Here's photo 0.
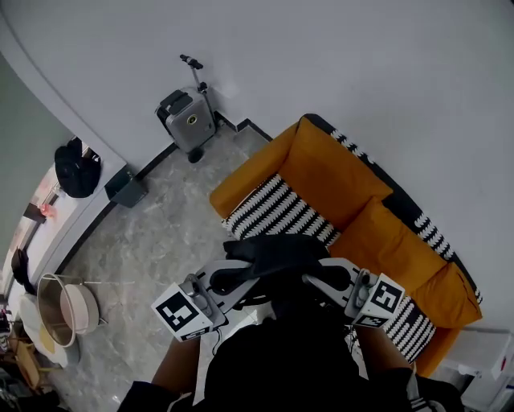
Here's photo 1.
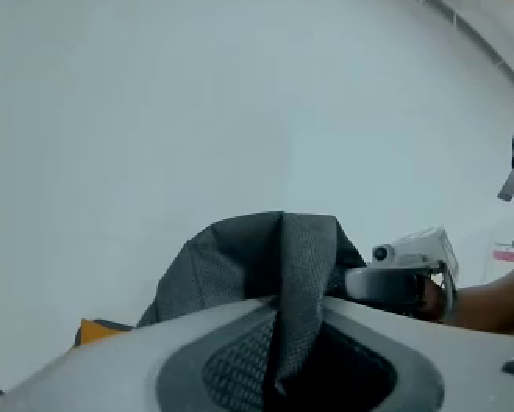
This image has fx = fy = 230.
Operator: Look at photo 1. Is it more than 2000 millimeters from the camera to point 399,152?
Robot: nope
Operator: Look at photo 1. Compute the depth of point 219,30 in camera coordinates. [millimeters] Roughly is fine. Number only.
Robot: 753
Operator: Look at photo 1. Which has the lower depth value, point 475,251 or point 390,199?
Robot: point 390,199
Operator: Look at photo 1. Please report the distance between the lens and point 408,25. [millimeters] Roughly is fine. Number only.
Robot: 941
